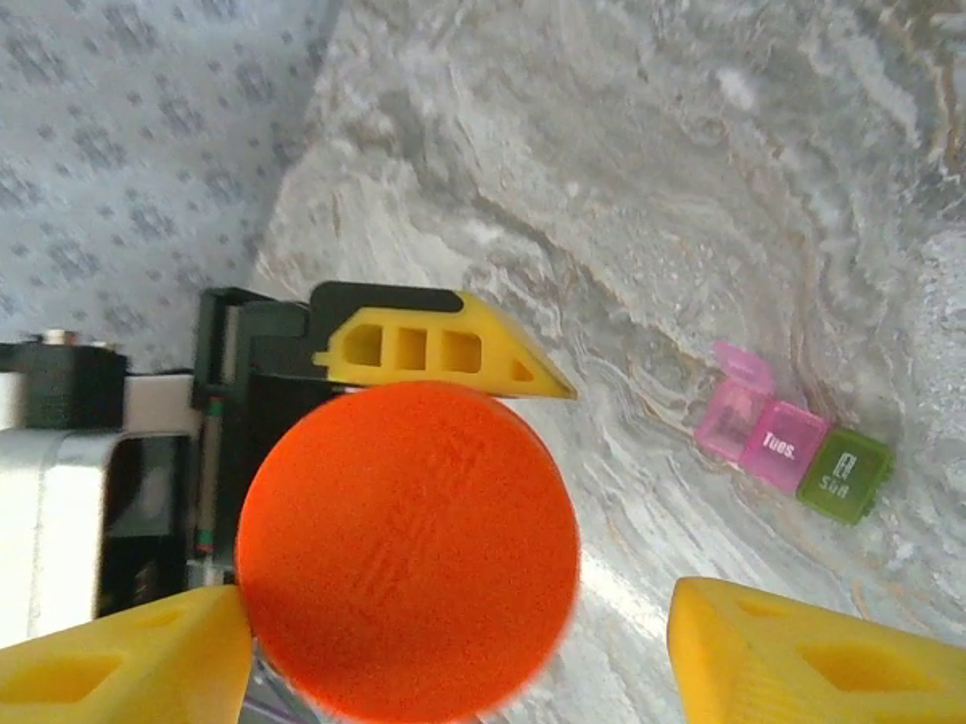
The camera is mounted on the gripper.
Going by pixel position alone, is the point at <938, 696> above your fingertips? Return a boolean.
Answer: false
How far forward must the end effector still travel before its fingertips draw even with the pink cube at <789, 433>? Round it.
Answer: 20 centimeters
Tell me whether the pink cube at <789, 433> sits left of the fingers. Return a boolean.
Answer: false
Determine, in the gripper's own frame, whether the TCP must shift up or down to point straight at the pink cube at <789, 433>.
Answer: down
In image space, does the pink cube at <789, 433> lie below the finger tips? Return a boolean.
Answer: false
